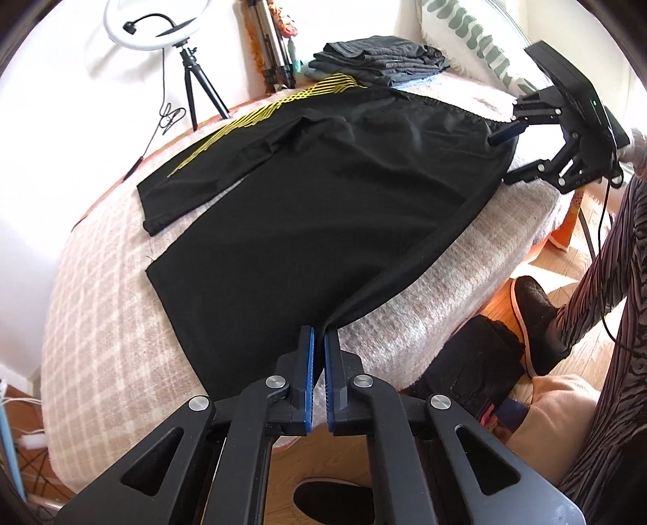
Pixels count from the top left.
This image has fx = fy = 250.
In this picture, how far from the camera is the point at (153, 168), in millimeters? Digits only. 383
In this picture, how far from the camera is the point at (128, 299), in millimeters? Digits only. 197
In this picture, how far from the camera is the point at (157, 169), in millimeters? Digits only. 347
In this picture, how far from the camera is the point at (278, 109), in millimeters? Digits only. 374
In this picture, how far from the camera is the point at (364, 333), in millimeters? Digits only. 138
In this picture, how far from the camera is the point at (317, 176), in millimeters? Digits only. 217
